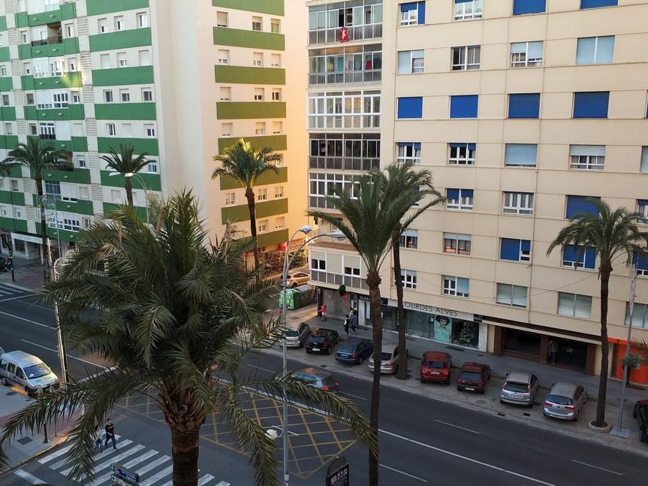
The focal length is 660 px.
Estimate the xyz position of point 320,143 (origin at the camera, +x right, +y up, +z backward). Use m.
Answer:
(-0.22, 6.48, -43.86)

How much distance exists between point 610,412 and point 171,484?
20225 mm

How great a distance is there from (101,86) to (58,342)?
28.9 meters

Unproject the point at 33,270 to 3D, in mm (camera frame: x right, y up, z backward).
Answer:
(-26435, -2451, -58861)

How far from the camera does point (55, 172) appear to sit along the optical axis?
2282 inches

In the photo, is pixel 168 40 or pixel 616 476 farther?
pixel 168 40

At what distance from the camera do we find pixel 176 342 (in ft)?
41.7

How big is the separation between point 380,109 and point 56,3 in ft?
104

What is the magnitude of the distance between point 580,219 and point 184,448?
23.1 m

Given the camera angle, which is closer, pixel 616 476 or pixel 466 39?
pixel 616 476

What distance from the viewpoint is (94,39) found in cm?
5254

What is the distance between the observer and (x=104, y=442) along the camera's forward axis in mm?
26514

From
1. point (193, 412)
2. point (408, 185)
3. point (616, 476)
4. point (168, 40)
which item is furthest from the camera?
point (168, 40)

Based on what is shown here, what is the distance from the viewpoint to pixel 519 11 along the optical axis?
114ft

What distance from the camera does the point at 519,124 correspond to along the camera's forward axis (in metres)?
35.6

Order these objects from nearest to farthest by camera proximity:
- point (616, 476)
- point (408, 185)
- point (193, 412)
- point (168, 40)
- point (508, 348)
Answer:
point (193, 412) < point (616, 476) < point (408, 185) < point (508, 348) < point (168, 40)

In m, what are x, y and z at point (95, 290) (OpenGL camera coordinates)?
(-4.76, -0.98, -13.52)

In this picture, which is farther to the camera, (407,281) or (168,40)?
(168,40)

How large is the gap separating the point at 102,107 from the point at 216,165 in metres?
11.3

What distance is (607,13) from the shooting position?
32.6m

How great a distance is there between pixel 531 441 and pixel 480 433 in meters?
2.09

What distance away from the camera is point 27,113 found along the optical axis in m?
59.9

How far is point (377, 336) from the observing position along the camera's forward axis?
73.4ft
